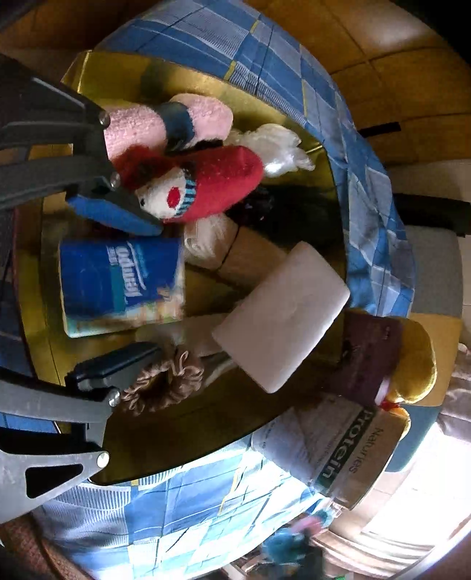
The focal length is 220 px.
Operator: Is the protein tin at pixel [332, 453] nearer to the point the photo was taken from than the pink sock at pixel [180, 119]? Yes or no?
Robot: No
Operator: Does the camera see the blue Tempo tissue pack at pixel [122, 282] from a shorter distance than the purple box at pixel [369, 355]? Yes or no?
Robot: Yes
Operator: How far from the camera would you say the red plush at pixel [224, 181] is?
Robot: 11.3 centimeters
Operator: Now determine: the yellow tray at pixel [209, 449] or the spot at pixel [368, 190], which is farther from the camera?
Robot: The spot at pixel [368, 190]
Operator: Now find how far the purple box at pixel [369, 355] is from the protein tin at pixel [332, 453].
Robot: 11.3 centimeters
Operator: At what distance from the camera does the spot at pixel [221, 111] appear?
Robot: 13.1 centimeters
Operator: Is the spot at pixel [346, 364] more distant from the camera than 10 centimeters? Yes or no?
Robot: Yes
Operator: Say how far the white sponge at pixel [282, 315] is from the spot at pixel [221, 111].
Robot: 15.7 centimeters
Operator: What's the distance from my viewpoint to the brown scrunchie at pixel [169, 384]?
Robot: 12.8 centimeters
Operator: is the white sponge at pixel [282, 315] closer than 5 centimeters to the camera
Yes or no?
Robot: No
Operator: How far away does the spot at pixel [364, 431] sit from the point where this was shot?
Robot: 14.4 centimeters
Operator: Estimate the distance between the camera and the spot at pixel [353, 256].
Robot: 34.3 centimeters
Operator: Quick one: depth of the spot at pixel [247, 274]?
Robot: 16.1 centimeters
